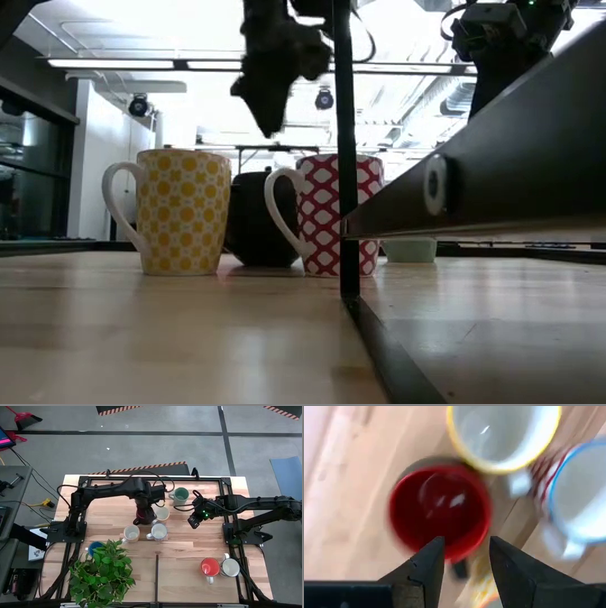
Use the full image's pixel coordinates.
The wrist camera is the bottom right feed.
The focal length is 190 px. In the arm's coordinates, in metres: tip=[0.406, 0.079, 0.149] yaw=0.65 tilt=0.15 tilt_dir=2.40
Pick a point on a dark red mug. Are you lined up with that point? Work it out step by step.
Dark red mug: pixel (439, 510)
Spot straight below the gripper: (463, 504)
Offset right in the image ≈ -0.033 m
Offset up in the image ≈ -0.010 m
Image right, in the arm's axes = (cos(yaw), sin(yaw)) = (cos(0.65), sin(0.65)) = (0.796, 0.605)
Image up, in the arm's axes = (-sin(yaw), cos(yaw)) = (-0.605, 0.796)
Move = offset right * image right + offset up * image up = -0.033 * (0.796, 0.605) + (-0.010) * (-0.605, 0.796) = (-0.020, -0.028) m
New position = tip + move = (0.406, 0.079) + (-0.020, -0.028) = (0.386, 0.051) m
Distance to move = sqrt((-0.020)^2 + (-0.028)^2) = 0.034 m
Lined up (within 0.02 m)? 0.034 >= 0.02, so no
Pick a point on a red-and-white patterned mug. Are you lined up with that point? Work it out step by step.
Red-and-white patterned mug: pixel (593, 487)
Spot straight below the gripper: (463, 504)
Offset right in the image ≈ 0.120 m
Offset up in the image ≈ 0.028 m
Image right, in the arm's axes = (cos(yaw), sin(yaw)) = (cos(0.65), sin(0.65)) = (0.796, 0.605)
Image up, in the arm's axes = (-sin(yaw), cos(yaw)) = (-0.605, 0.796)
Move = offset right * image right + offset up * image up = 0.120 * (0.796, 0.605) + 0.028 * (-0.605, 0.796) = (0.079, 0.095) m
New position = tip + move = (0.406, 0.079) + (0.079, 0.095) = (0.485, 0.174) m
Distance to move = sqrt(0.079^2 + 0.095^2) = 0.124 m
Lined up (within 0.02 m)? 0.124 >= 0.02, so no
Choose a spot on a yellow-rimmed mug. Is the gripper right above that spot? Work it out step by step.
Yellow-rimmed mug: pixel (503, 435)
Spot straight below the gripper: (463, 504)
Offset right in the image ≈ 0.051 m
Offset up in the image ≈ 0.088 m
Image right, in the arm's axes = (cos(yaw), sin(yaw)) = (cos(0.65), sin(0.65)) = (0.796, 0.605)
Image up, in the arm's axes = (-sin(yaw), cos(yaw)) = (-0.605, 0.796)
Move = offset right * image right + offset up * image up = 0.051 * (0.796, 0.605) + 0.088 * (-0.605, 0.796) = (-0.013, 0.101) m
New position = tip + move = (0.406, 0.079) + (-0.013, 0.101) = (0.393, 0.180) m
Distance to move = sqrt((-0.013)^2 + 0.101^2) = 0.102 m
Lined up (within 0.02 m)? 0.102 >= 0.02, so no
